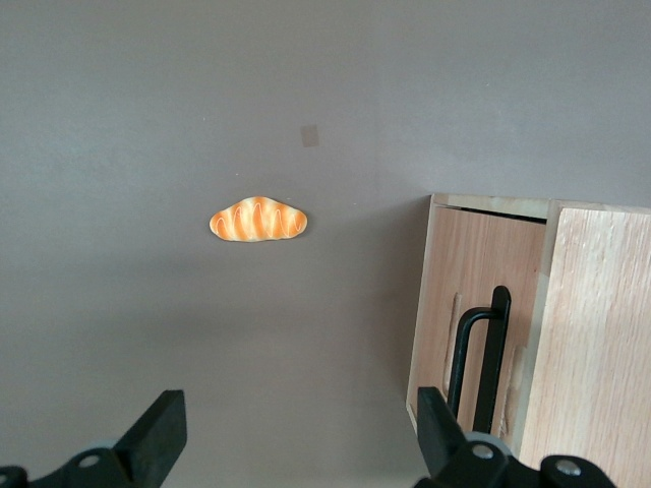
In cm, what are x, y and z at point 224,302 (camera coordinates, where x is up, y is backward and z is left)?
(-8.0, -60.2, 16.0)

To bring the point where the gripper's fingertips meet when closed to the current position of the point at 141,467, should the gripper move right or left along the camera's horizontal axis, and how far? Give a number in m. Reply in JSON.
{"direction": "left", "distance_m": 0.042}

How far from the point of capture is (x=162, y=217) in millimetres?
583

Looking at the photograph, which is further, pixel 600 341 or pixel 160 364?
pixel 160 364

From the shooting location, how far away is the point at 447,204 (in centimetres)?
50.8

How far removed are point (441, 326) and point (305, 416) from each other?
0.929 ft

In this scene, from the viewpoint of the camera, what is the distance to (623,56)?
55.3cm

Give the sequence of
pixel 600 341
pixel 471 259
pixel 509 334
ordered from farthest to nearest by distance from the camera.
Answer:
pixel 471 259 → pixel 509 334 → pixel 600 341

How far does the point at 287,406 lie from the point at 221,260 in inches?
10.00

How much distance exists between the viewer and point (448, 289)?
0.480 meters

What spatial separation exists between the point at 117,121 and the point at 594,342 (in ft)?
2.030

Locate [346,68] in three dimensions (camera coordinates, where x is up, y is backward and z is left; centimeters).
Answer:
(25.5, -55.3, -2.5)

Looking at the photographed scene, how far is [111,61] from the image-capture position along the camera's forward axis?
54.9 cm

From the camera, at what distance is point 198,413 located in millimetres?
630

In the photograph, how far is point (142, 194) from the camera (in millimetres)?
578

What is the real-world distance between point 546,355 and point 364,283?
1.125 ft

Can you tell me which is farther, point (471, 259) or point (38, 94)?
point (38, 94)

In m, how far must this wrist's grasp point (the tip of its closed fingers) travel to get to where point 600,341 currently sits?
0.225

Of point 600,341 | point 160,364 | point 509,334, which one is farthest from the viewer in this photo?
point 160,364

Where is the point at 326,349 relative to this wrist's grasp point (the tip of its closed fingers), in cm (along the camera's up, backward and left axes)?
(-10.2, -45.0, -0.8)

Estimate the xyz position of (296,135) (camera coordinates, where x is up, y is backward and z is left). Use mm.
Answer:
(164, -566, 46)

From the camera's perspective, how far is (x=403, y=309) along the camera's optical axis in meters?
0.605

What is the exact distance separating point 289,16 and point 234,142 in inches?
7.41

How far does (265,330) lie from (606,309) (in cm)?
45.4

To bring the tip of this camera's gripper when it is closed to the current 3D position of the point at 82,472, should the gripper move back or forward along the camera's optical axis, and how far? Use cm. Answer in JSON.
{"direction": "back", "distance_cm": 6.7}

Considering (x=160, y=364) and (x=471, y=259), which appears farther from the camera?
(x=160, y=364)

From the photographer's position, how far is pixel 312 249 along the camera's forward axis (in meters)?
0.590
